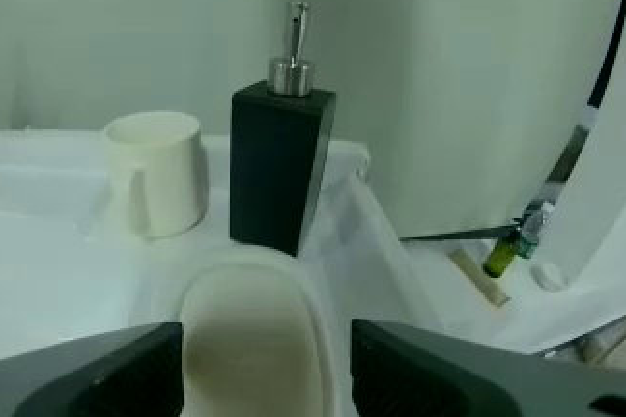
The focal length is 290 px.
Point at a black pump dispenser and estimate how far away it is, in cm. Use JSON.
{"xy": [281, 168], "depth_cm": 21.1}
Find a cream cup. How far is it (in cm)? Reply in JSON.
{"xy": [157, 172], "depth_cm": 23.0}
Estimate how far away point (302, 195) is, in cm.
21.6
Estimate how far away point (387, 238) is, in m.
0.254
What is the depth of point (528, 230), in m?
0.679
